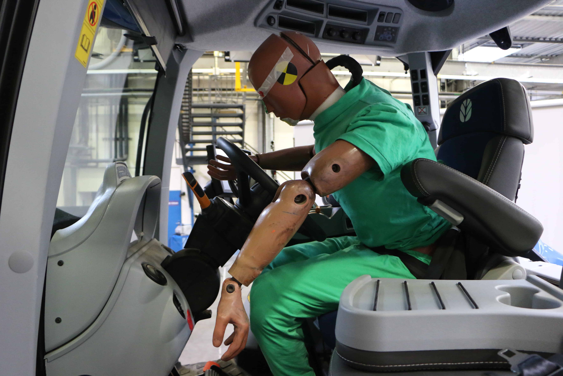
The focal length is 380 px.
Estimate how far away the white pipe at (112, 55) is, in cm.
208.6
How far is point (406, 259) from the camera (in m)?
1.126
